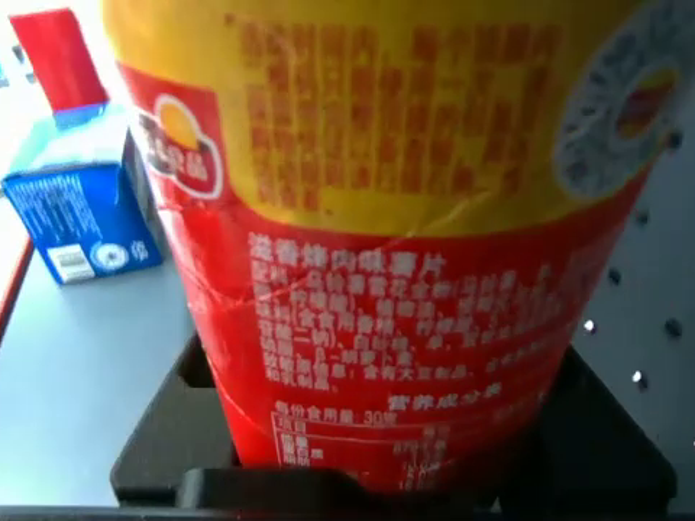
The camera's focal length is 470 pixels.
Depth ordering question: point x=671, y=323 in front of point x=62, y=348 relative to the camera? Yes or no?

yes

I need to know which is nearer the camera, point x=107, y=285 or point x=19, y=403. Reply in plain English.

point x=19, y=403

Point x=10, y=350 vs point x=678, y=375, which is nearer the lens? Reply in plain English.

Looks like point x=678, y=375.

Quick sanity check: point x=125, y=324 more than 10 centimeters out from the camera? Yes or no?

yes

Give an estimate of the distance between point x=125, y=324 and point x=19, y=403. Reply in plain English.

I'd say 8.1 centimeters.

